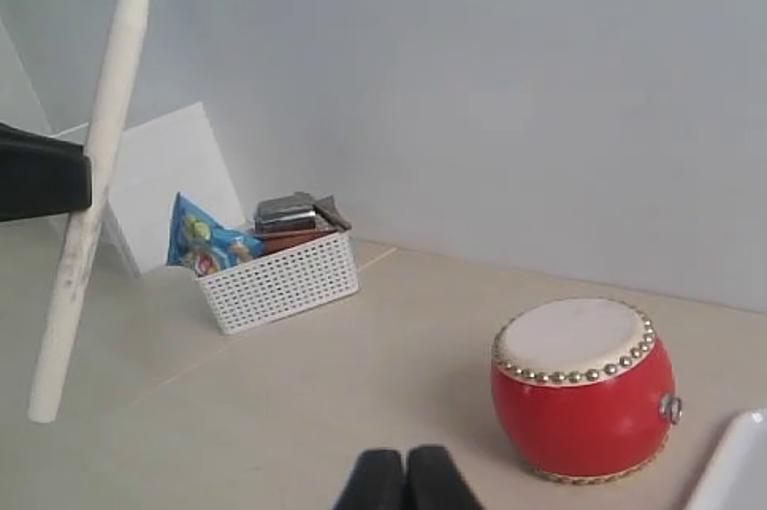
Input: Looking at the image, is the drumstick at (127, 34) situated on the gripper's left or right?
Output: Should be left.
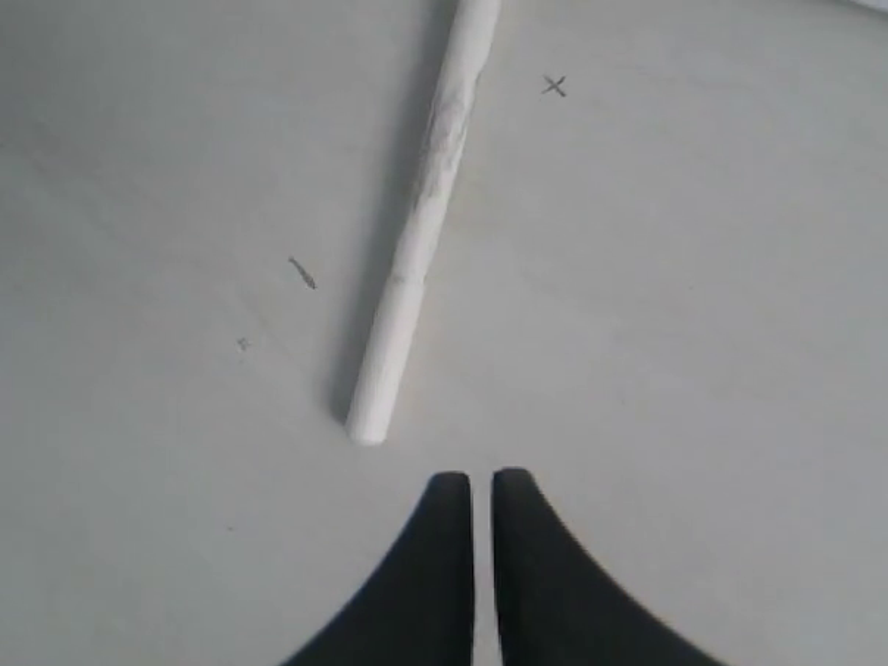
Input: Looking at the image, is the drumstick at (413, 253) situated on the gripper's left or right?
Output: Should be left.
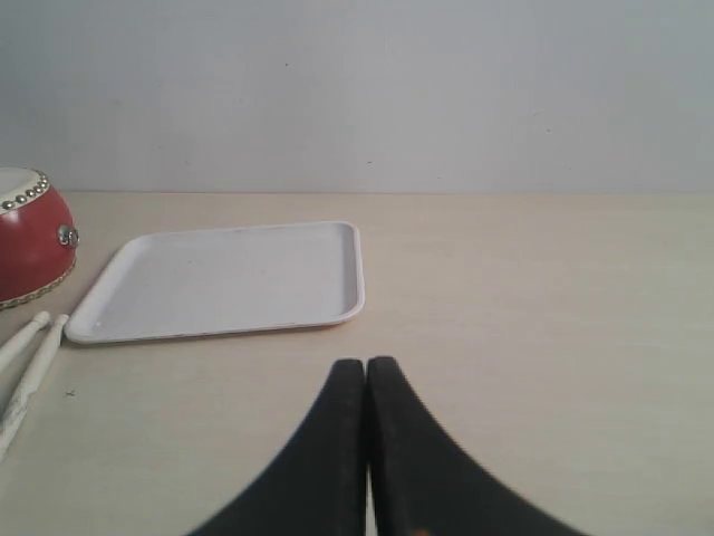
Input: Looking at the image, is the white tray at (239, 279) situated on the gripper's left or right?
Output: Should be left.
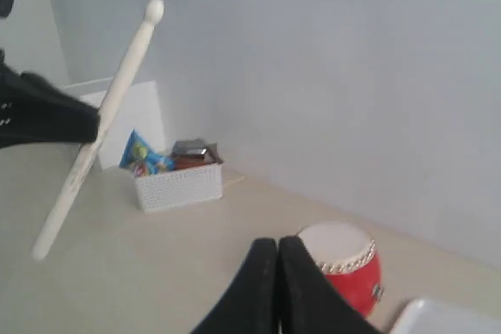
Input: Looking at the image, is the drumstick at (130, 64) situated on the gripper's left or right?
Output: Should be left.
